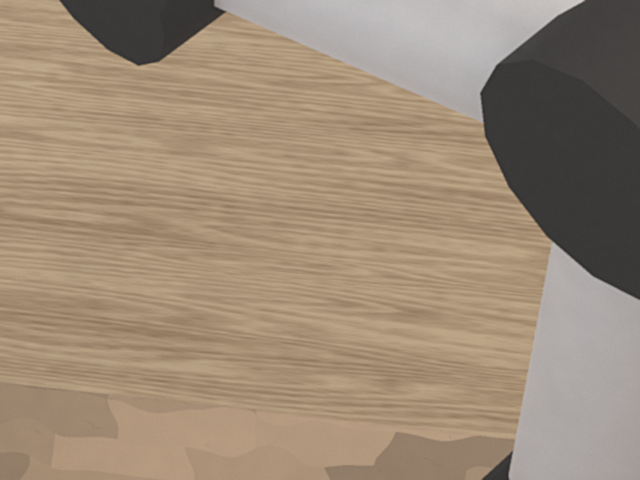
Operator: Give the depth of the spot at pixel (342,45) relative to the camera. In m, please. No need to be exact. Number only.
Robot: 0.67
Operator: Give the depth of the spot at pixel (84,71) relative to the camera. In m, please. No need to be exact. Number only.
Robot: 2.03
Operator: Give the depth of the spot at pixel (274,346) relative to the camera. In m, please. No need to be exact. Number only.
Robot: 1.87
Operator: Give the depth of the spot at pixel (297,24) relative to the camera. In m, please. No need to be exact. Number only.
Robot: 0.68
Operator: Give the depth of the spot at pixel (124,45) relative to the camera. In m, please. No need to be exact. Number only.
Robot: 0.73
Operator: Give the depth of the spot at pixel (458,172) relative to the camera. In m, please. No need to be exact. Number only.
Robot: 1.97
